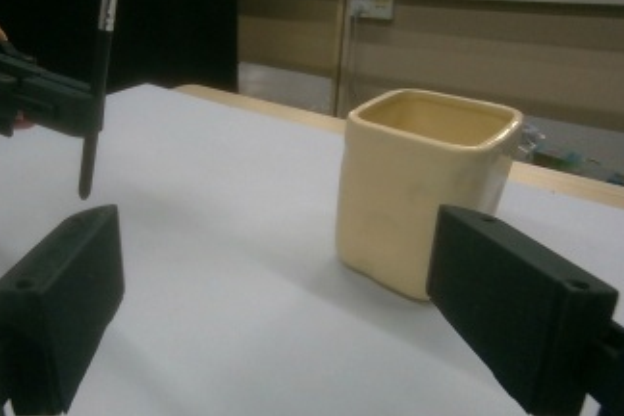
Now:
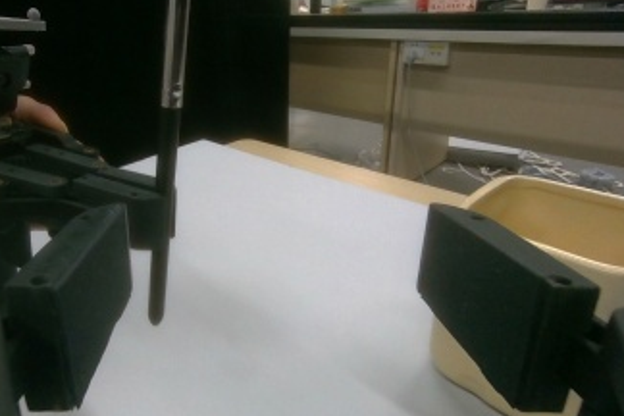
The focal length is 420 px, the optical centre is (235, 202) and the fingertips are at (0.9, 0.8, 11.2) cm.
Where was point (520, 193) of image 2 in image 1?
[410, 104]
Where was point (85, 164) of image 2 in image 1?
[28, 68]
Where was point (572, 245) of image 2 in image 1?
[438, 134]
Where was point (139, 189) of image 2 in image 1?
[76, 91]
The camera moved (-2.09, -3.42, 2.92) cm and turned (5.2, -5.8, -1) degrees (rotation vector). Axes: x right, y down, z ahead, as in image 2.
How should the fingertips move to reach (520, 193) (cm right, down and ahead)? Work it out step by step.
Same point in image 1: (410, 104)
Lens distortion: small
Without the rotation = (410, 104) rotated by (-5.2, 5.8, 1) degrees = (460, 143)
Disparity in x = 460 − 520 = -60 px
Pixels from centre = 460 − 235 = 225 px
Depth = (focal length × move right − pixels from centre × move ahead) / disparity = (420 × (-2.09) − 225 × 2.92) / (-60) = (-877.8 − 657) / (-60) = -1534.8 / (-60) = 25.6 cm
Right of the camera ≈ 17.6 cm
Down from the camera ≈ -0.5 cm
Offset = (right, down, depth) − fingertips = (17.6, -0.5, 25.6) − (0.9, 0.8, 11.2) = (16.7, -1.3, 14.4) cm
Between the fingers? no
